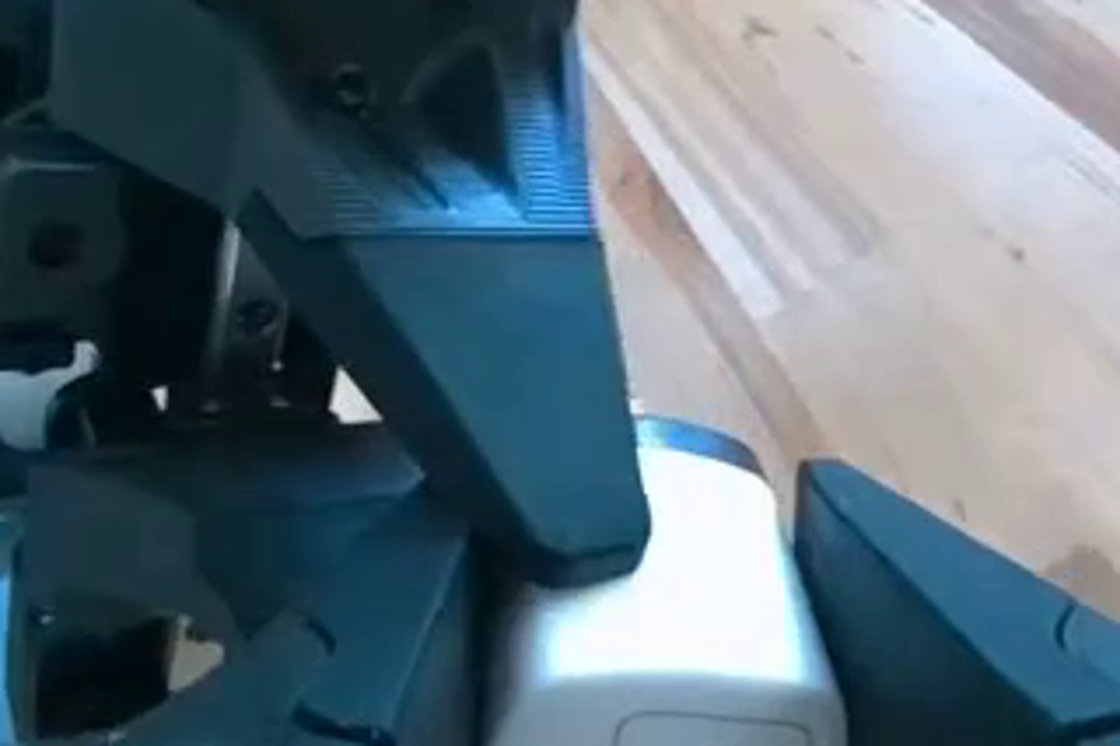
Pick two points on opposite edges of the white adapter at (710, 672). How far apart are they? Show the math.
Real size: about 2.6 cm
Edges: (495, 650), (833, 686)
Apparent size = sqrt((833 - 495)^2 + (686 - 650)^2) = 340 px
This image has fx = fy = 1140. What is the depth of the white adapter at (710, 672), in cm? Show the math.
Depth = focal length * real size / apparent size = 1140 * 2.6 / 340 = 8.7 cm
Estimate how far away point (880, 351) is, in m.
0.257
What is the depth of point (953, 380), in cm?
24.2
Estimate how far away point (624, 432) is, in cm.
10.0
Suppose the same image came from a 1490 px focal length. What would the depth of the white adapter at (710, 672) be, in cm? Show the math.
Depth = focal length * real size / apparent size = 1490 * 2.6 / 340 = 11.4 cm
